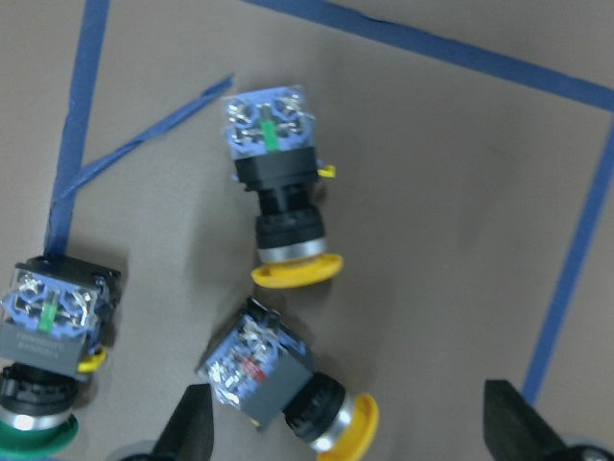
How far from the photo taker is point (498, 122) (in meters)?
0.20

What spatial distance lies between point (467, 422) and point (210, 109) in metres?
0.20

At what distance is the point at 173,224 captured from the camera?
202 mm

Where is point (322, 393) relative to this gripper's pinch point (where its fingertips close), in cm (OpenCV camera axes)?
(-0.7, 1.0, 2.8)

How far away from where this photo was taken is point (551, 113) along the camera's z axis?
20.6cm

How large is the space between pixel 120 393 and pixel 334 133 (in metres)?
0.16

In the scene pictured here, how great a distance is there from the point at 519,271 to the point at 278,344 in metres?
0.12

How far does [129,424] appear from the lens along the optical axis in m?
0.22

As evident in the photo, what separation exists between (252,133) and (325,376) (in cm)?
10.8

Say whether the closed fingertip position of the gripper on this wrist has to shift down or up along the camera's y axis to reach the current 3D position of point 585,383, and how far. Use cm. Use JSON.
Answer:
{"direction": "down", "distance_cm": 2.1}

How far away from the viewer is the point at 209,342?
21.2 cm

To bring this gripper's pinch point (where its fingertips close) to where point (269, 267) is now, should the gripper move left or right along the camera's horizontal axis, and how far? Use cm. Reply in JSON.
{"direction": "left", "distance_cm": 2.9}

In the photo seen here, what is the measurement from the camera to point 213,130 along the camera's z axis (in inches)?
7.71

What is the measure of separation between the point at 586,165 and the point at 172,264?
201 millimetres

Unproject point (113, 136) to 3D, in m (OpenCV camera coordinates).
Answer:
(-0.085, -0.041, 0.193)

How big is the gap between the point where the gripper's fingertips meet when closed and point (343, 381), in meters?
0.06

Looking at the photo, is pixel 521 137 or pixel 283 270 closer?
pixel 283 270

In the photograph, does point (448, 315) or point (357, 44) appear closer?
point (357, 44)

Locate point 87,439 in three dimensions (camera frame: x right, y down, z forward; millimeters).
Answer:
(-108, 101, 216)

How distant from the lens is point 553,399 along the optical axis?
0.23 m

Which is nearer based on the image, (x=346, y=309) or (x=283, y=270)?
(x=283, y=270)

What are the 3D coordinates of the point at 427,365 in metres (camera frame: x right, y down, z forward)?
(0.059, 0.067, 0.222)

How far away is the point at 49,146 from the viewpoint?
0.19 meters

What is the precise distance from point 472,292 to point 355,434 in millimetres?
87

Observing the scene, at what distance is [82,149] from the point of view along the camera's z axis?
193 mm
